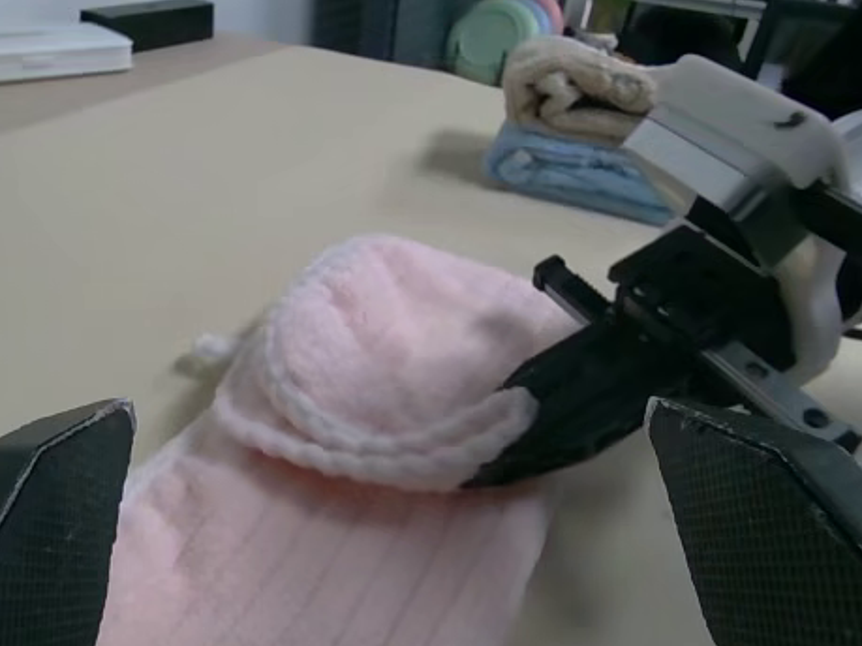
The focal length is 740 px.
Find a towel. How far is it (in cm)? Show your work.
Pixel: (571, 89)
Endpoints: (565, 133), (590, 47)
Apparent size = √((590 − 565)² + (133 − 47)²) = 90 px
Physical size ≈ 5.7 cm
Depth = focal length × physical size / apparent size = 740 × 5.7 / 90 = 46.9 cm
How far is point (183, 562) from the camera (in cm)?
20.9
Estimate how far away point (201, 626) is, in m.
0.192
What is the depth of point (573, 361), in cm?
23.4
